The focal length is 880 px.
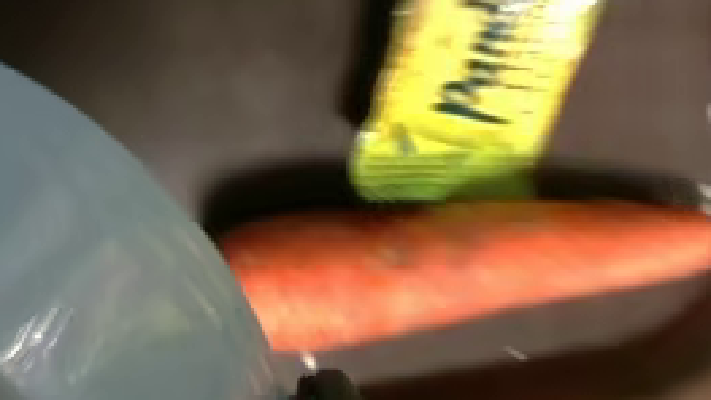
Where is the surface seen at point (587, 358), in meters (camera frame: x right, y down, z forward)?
(0.061, 0.041, 0.246)

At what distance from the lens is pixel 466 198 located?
21.0cm

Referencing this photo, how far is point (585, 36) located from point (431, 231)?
0.067 metres

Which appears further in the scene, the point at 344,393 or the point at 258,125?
the point at 258,125

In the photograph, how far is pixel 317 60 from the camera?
0.198 metres

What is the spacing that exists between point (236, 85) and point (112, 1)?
33 mm

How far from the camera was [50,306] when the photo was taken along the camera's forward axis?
0.216ft

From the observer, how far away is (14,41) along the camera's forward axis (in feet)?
0.570

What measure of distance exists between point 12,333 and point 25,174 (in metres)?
0.019

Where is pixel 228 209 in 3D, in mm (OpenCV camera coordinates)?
(-29, 2, 201)

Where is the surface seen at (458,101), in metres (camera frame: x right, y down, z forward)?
(0.023, -0.023, 0.201)

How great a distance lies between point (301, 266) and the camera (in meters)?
0.183

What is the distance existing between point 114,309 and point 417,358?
16.3 centimetres

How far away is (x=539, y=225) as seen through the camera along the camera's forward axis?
210 mm

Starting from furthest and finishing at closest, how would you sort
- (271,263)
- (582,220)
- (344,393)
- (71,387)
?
(582,220), (271,263), (344,393), (71,387)

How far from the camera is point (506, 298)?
0.674 ft

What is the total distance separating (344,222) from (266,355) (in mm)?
98

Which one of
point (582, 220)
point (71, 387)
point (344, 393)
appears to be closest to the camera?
point (71, 387)

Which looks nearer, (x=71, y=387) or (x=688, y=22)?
(x=71, y=387)

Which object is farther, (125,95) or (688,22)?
(688,22)

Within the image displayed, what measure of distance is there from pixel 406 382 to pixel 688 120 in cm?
10.1

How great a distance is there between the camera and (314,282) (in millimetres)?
183

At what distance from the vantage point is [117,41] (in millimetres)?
181
